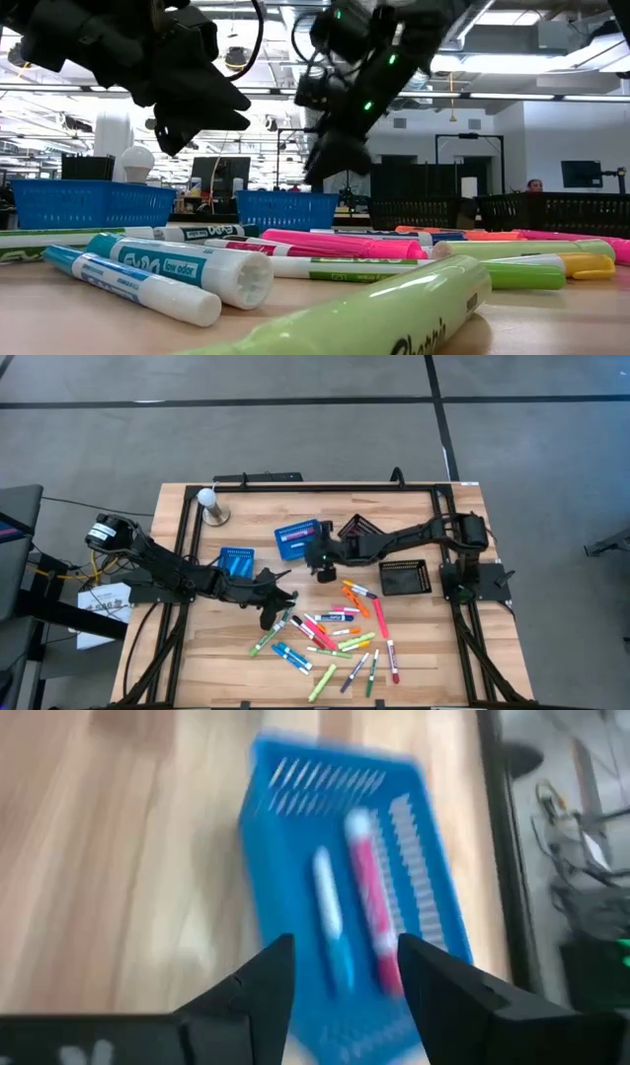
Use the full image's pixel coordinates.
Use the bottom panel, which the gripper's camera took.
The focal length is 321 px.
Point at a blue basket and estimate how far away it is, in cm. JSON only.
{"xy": [345, 882], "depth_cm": 21.6}
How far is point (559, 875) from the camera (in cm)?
244.3
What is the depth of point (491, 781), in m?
0.359
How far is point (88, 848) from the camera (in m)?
0.144
